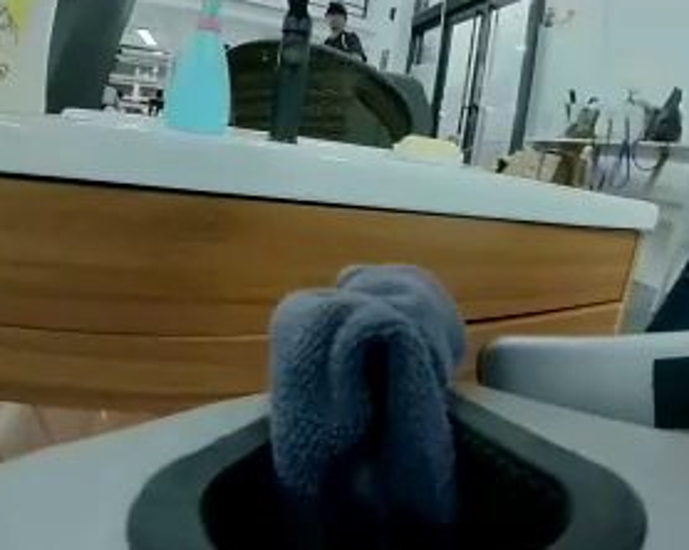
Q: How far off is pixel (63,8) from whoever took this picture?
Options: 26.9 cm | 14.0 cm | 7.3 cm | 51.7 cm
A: 51.7 cm
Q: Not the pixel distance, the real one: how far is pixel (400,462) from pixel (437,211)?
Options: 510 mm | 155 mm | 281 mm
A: 155 mm
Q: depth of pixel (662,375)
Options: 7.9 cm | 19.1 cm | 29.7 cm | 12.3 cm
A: 7.9 cm
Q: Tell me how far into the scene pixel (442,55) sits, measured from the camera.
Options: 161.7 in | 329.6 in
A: 161.7 in
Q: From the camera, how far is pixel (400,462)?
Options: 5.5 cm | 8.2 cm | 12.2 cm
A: 8.2 cm
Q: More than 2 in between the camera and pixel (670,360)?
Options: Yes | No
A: Yes
